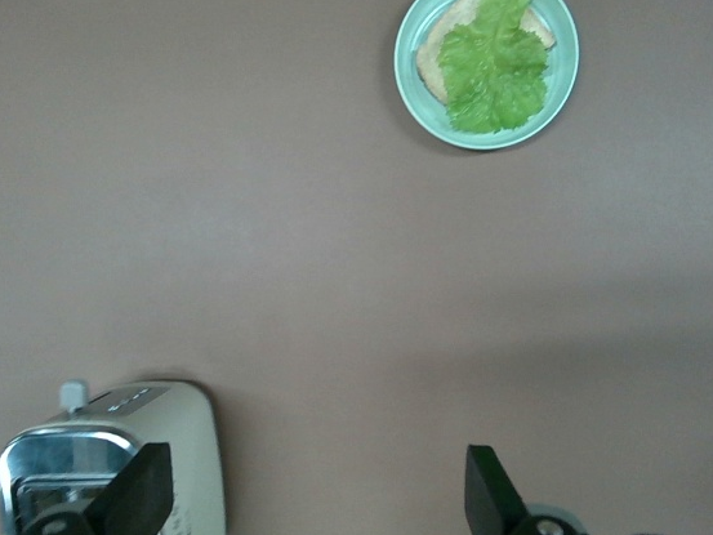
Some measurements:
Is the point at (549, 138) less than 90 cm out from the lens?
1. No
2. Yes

2

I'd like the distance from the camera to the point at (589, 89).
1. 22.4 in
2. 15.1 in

1

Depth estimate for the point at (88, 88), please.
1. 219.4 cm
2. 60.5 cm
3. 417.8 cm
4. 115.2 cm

2

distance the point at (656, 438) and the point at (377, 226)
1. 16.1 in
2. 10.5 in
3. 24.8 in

1

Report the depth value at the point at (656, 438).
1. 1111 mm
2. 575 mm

2

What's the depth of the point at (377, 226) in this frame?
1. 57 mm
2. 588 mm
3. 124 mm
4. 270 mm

2

